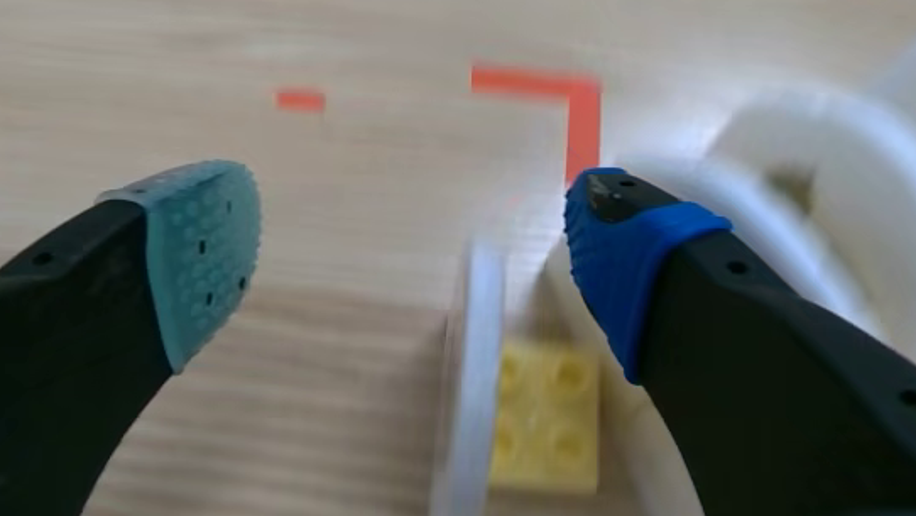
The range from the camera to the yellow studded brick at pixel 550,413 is 17.0cm.
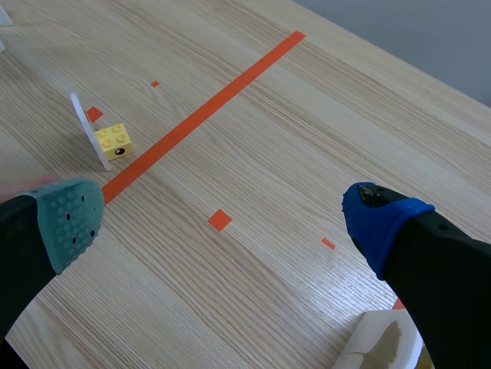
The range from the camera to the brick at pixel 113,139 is 33.8cm.
